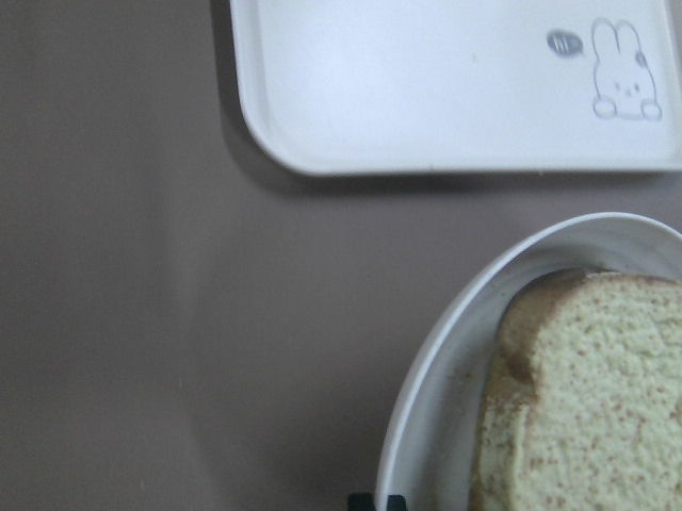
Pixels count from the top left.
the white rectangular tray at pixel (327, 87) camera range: 245 millimetres
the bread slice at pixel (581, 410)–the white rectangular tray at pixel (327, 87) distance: 179 millimetres
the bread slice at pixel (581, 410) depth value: 154 millimetres
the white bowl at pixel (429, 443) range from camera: 174 millimetres
